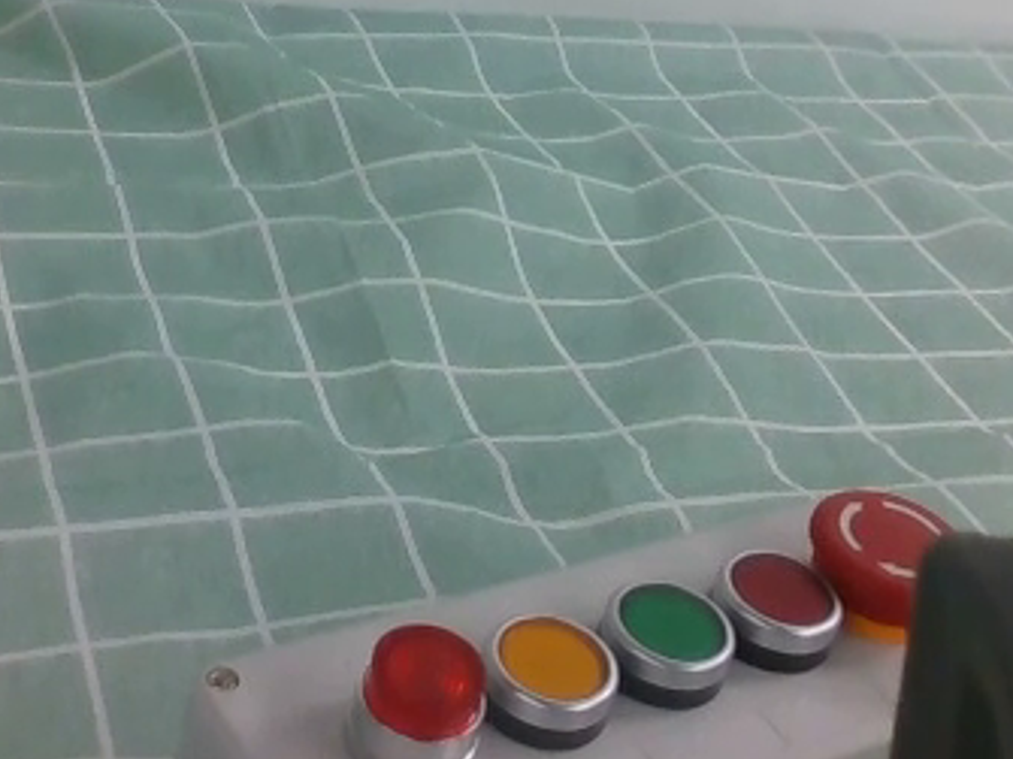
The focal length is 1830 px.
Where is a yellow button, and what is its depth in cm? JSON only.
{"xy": [548, 654], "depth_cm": 38.9}
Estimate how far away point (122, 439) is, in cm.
54.1
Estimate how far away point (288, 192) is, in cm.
67.8
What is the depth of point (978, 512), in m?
0.586
